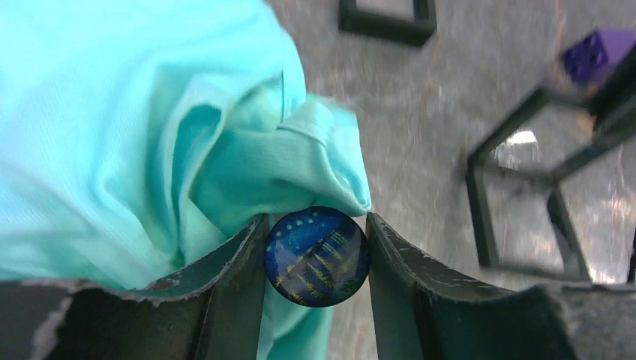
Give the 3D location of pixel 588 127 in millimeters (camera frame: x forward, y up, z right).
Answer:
(274, 46, 227)

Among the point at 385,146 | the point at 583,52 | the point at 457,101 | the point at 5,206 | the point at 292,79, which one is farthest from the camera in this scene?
the point at 583,52

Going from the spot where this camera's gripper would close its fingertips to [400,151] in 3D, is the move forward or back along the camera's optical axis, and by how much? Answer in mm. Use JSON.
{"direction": "forward", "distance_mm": 75}

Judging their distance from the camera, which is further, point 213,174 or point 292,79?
point 292,79

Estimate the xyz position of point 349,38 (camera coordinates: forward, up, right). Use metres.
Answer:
(0.240, 0.106, 0.019)

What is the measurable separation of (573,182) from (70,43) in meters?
0.33

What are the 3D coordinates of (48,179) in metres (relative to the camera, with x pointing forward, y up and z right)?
(0.122, 0.001, -0.104)

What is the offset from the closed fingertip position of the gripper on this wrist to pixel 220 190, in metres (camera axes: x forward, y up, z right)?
(0.001, 0.014, -0.046)

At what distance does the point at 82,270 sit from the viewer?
13.0 centimetres

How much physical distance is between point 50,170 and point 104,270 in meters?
0.04

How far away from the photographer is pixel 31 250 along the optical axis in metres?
0.12

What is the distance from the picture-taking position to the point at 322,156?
136mm

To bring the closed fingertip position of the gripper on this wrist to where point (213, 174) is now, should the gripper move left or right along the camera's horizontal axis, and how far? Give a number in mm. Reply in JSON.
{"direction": "left", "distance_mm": 49}

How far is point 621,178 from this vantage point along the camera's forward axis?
0.27 meters

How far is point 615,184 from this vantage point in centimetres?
26.4

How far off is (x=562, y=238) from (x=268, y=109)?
8.52 inches

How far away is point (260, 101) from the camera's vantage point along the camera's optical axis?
0.16 meters

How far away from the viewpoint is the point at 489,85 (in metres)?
0.26

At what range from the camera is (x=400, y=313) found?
8.3 cm

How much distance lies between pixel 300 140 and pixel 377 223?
47 mm

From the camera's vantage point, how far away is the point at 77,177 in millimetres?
127

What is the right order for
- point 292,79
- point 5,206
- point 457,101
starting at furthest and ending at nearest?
point 457,101, point 292,79, point 5,206

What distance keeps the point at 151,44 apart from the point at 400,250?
0.14 m

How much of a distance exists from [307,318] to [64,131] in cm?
13.1

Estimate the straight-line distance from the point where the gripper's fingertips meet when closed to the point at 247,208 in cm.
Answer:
3.3

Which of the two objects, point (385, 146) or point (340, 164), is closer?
point (340, 164)

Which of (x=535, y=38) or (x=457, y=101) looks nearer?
(x=457, y=101)
